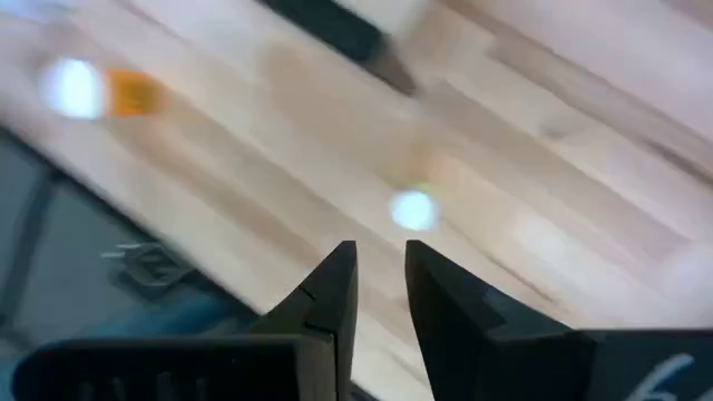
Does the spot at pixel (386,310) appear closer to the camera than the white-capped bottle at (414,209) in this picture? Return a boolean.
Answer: false
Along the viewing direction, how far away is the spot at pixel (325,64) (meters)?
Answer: 0.296 meters
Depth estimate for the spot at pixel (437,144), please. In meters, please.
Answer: 0.287 meters
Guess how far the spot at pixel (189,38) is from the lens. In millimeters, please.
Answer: 322 millimeters
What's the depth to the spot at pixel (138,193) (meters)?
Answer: 0.376 meters
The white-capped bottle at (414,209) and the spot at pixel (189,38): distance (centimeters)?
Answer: 25.3 centimeters
